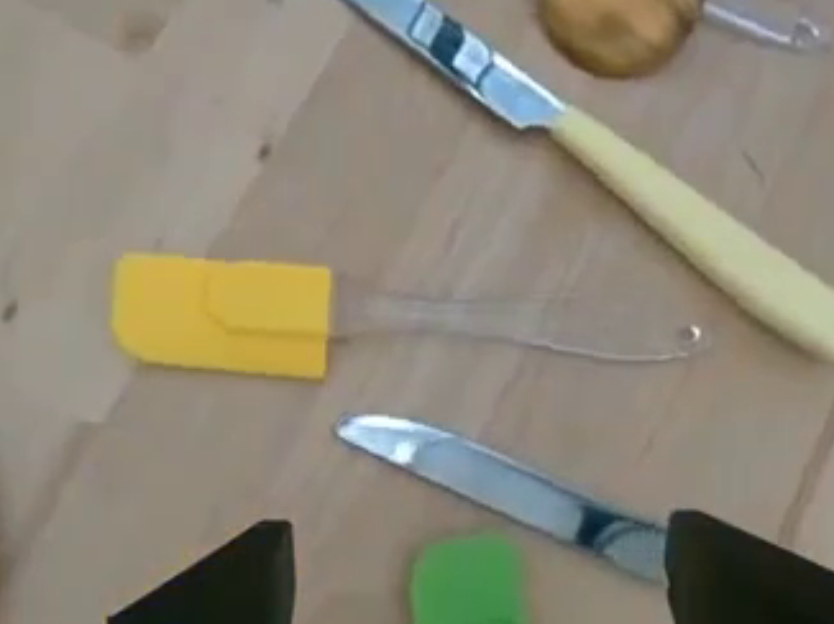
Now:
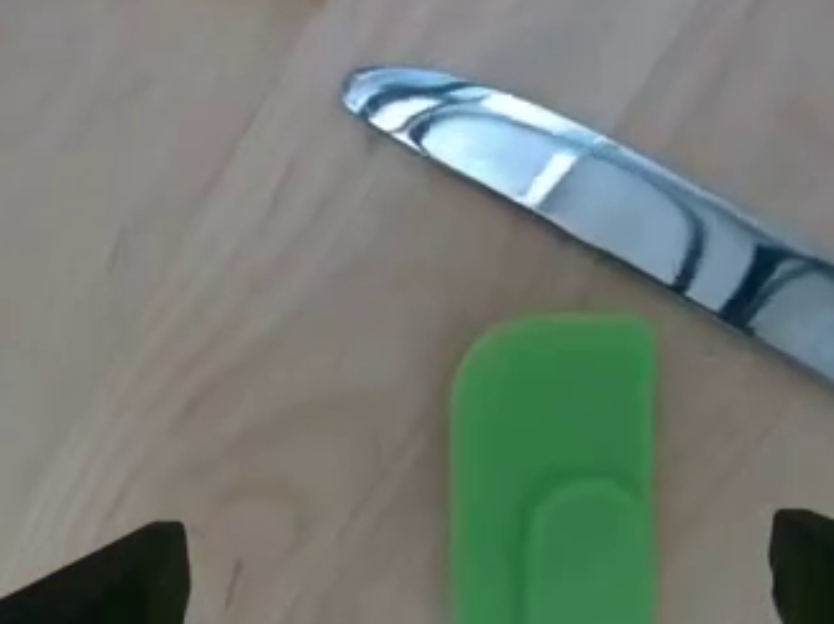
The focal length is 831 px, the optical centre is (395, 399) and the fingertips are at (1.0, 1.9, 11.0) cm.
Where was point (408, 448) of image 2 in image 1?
out of view
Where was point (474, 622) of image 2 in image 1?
out of view
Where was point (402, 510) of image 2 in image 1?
out of view
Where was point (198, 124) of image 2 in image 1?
[258, 449]
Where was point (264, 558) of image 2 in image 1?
out of view
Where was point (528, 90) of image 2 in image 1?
[433, 422]
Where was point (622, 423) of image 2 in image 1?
[506, 597]
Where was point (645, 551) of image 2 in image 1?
out of view
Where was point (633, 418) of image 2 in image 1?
[511, 594]
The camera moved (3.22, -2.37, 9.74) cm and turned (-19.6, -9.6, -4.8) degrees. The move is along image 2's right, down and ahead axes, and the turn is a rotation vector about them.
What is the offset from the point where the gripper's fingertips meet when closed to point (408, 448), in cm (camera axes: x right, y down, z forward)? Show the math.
Match in image 1: out of view, so can't triangulate
Depth ≈ 13.3 cm
Right of the camera = (x − centre x) × depth / focal length = (408 − 395) × 13.3 / 831 = 0.2 cm
Down from the camera = (y − centre y) × depth / focal length = (448 − 399) × 13.3 / 831 = 0.8 cm
Offset = (right, down, depth) − fingertips = (0.2, 0.8, 13.3) − (1.0, 1.9, 11.0) = (-0.8, -1.1, 2.3) cm
Between the fingers? no
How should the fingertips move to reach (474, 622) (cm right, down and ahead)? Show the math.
Match in image 1: out of view, so can't triangulate
Depth ≈ 13.3 cm
Right of the camera = (x − centre x) × depth / focal length = (474 − 395) × 13.3 / 831 = 1.3 cm
Down from the camera = (y − centre y) × depth / focal length = (622 − 399) × 13.3 / 831 = 3.6 cm
Offset = (right, down, depth) − fingertips = (1.3, 3.6, 13.3) − (1.0, 1.9, 11.0) = (0.3, 1.7, 2.3) cm
Between the fingers? no
